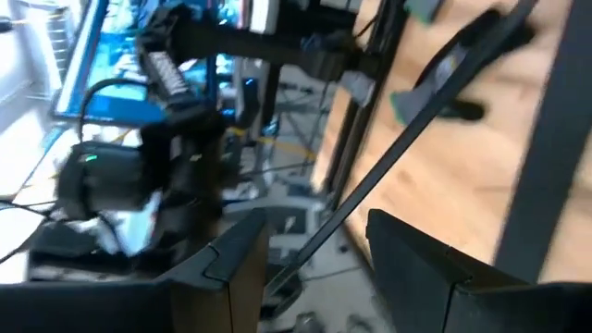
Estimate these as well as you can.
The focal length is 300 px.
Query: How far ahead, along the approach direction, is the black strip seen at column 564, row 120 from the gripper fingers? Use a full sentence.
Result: The fingertips would draw even with the black strip seen at column 564, row 120 after a forward move of 0.216 metres.
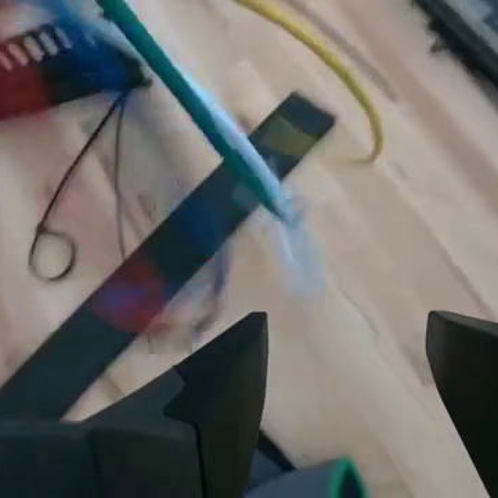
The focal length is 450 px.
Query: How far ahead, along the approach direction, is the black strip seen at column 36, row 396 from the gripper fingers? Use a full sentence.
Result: The fingertips would draw even with the black strip seen at column 36, row 396 after a forward move of 0.183 metres.
